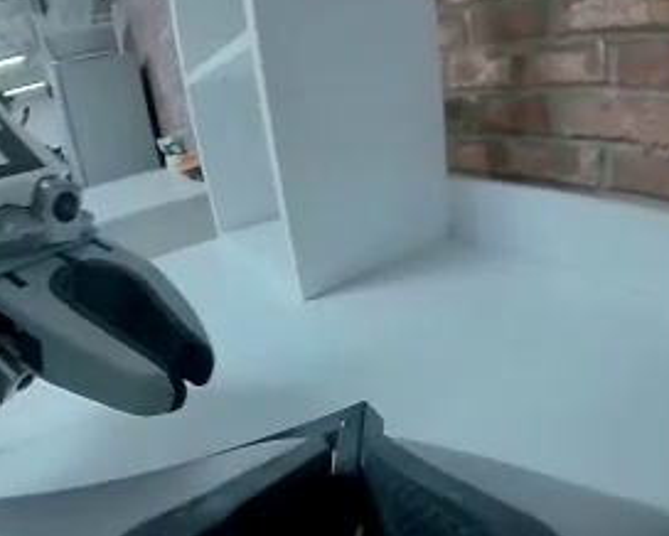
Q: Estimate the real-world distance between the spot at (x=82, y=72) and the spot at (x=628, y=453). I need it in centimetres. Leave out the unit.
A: 277.2
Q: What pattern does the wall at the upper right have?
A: rows of bricks with mortar lines
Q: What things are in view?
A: robot grippers, white shelf unit, white surface, brick wall, grey cabinet-like box
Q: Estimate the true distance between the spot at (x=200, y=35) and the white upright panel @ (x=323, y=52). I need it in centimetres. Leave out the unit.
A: 28.6
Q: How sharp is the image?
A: The image is somewhat soft and blurry, with a cool bluish tint.
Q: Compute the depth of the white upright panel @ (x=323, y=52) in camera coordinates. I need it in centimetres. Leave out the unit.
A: 31.5
